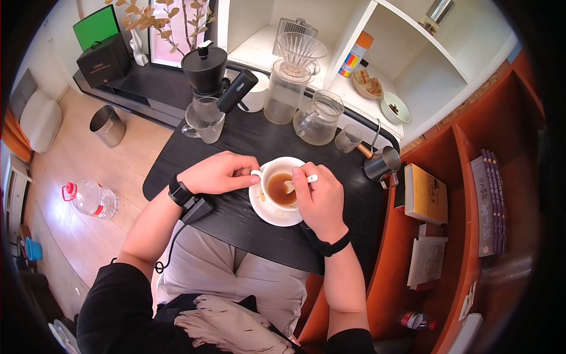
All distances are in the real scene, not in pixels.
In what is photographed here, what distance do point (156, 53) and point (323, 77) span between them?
1266mm

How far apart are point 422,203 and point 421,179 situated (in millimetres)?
86

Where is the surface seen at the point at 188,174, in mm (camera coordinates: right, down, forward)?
(-159, 4, 305)

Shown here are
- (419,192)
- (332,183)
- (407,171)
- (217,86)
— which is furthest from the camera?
(407,171)

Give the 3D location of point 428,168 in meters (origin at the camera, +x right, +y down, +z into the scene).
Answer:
(0.571, -0.015, 0.498)

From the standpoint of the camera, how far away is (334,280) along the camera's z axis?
295 millimetres

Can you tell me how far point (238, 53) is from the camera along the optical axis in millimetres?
517

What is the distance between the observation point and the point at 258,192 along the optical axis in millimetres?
377

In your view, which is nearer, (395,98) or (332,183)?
(332,183)

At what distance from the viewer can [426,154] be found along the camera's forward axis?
0.480 meters

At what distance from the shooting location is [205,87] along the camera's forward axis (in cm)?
32.8

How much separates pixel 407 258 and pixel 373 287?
18.4 cm

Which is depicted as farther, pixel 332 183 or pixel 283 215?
pixel 283 215

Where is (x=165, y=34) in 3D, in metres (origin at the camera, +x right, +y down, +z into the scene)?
(-0.459, -0.574, 0.477)

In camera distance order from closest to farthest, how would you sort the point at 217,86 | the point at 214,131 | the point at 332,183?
the point at 332,183
the point at 217,86
the point at 214,131

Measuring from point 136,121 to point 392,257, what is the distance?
172.9 centimetres

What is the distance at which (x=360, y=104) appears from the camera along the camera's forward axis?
53.4 cm

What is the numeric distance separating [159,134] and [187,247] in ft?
3.136

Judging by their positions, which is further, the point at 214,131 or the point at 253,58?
the point at 253,58

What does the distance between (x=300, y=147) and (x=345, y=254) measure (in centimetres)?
28.3

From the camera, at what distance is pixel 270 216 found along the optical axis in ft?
1.182

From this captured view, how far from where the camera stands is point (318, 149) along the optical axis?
0.461 m

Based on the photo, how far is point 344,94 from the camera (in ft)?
1.753
